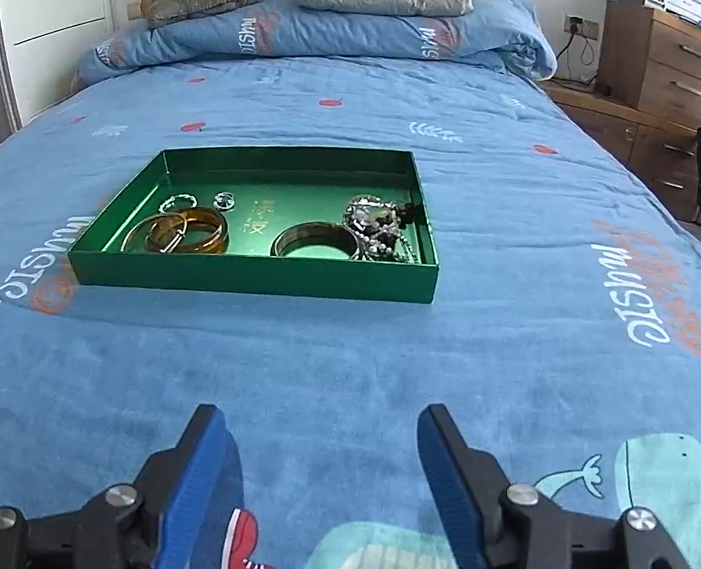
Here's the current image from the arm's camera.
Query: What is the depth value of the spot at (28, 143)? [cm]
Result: 69.0 cm or so.
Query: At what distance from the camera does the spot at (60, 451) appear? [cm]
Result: 20.5 cm, roughly.
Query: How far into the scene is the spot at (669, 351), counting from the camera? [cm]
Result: It's about 27.7 cm away.
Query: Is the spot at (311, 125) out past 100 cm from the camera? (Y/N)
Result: N
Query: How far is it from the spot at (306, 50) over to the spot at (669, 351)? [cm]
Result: 120.8 cm
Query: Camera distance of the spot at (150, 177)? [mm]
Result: 441 mm or so.
